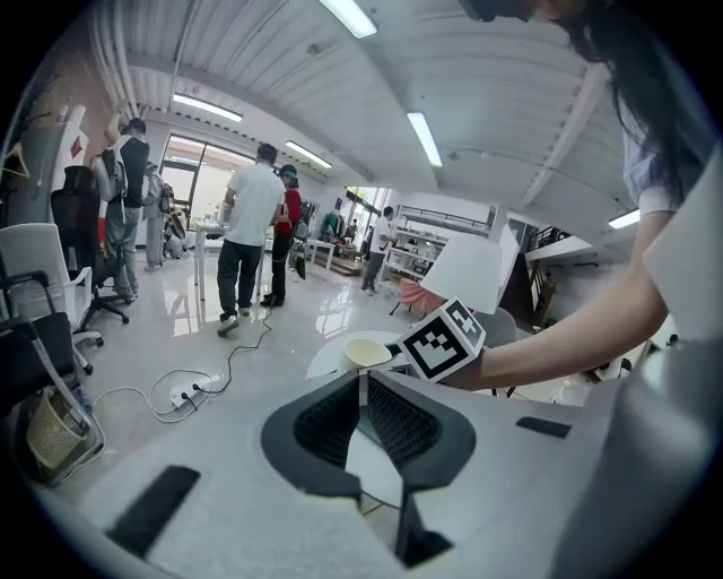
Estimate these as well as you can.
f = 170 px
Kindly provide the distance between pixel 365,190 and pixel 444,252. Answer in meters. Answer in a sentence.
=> It's about 5.4 meters.
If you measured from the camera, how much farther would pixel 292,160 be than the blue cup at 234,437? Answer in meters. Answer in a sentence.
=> I can't find the blue cup in this picture.
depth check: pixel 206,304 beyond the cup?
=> yep
